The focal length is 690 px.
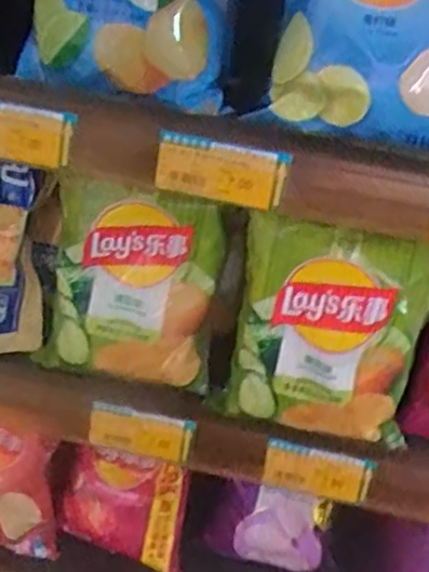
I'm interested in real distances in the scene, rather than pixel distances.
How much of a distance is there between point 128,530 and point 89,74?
490 millimetres

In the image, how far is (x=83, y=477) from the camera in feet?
2.448

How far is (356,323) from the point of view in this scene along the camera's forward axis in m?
0.505

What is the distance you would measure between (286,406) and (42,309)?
0.234 meters

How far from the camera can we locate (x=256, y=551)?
30.02 inches

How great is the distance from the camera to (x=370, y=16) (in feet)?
1.320

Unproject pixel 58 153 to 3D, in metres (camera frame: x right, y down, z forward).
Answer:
(-0.109, -0.093, 0.479)

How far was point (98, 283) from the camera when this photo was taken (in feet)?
1.841

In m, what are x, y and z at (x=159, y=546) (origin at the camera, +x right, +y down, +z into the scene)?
(-0.057, 0.268, 0.745)

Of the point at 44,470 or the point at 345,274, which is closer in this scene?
the point at 345,274

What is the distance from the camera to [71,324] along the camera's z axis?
1.870 feet

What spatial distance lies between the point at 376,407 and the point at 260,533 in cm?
28.6

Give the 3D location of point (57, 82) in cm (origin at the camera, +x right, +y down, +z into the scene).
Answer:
(-10.9, -14.1, 47.2)

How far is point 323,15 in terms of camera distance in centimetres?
41.4

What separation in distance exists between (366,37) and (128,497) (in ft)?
1.752

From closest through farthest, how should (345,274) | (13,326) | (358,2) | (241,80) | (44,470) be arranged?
(358,2) → (345,274) → (241,80) → (13,326) → (44,470)

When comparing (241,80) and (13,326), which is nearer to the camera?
(241,80)

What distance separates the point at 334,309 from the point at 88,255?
19.7 centimetres

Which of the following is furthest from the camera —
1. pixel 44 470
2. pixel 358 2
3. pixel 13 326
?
pixel 44 470

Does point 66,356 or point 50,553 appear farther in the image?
point 50,553

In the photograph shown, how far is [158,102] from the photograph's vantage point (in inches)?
17.97

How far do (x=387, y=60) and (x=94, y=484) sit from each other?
53.1 centimetres

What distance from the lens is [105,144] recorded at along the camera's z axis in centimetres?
47.9
